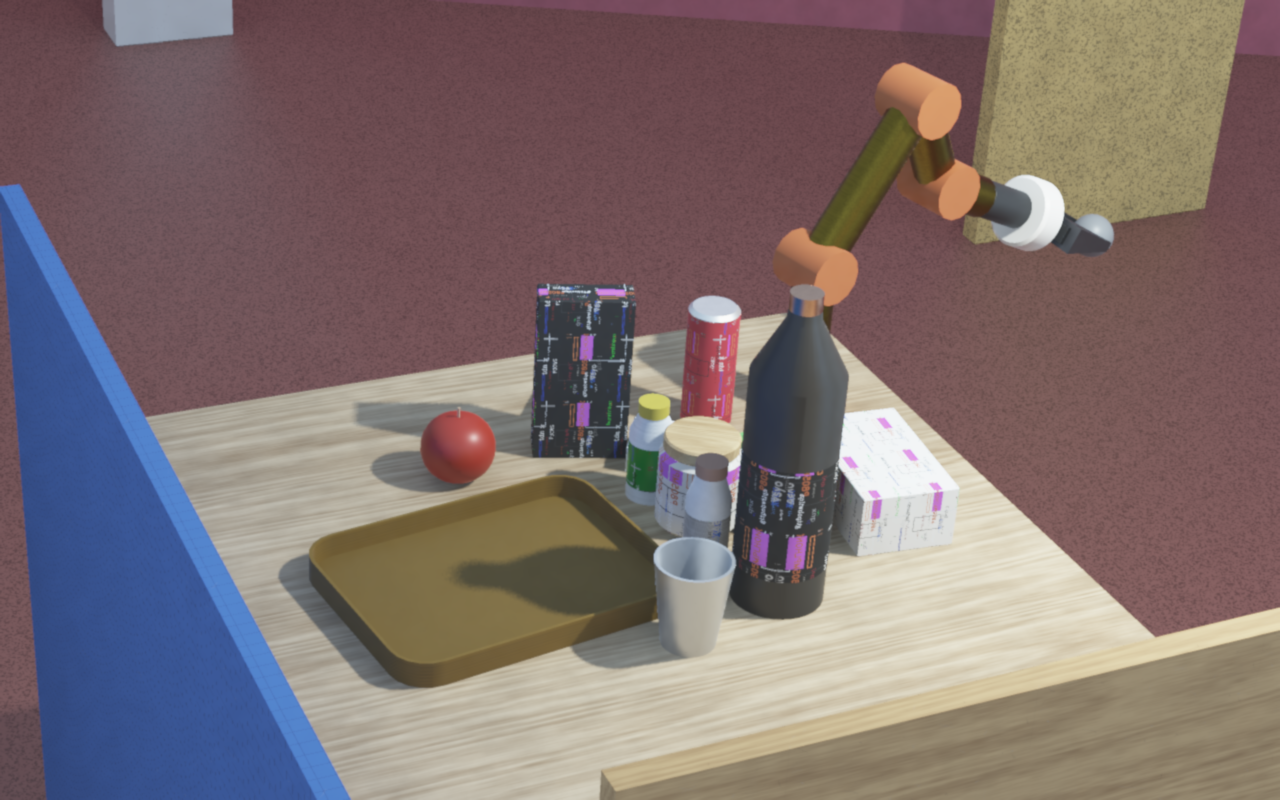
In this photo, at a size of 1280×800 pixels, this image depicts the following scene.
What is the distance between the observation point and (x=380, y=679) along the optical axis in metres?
2.061

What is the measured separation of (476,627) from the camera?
6.994 feet

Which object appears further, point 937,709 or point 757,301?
point 757,301

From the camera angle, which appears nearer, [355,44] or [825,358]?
[825,358]

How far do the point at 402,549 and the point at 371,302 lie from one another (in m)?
2.135

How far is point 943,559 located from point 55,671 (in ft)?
2.926

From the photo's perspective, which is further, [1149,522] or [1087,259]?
[1087,259]

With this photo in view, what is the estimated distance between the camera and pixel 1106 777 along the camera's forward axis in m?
1.490

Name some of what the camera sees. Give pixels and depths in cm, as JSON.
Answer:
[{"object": "can", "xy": [710, 358], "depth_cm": 241.6}]

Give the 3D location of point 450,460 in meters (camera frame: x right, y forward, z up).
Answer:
(-0.182, 2.307, -0.058)

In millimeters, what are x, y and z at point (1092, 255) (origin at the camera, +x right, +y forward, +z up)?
(510, 2701, 163)

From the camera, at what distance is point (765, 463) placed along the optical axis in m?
2.103

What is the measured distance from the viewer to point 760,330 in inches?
104.98

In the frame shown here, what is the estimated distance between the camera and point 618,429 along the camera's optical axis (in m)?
2.389

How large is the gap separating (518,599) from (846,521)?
336mm

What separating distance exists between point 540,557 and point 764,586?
219 mm

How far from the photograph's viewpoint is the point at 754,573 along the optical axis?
85.05 inches

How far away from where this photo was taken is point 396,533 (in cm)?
224.7
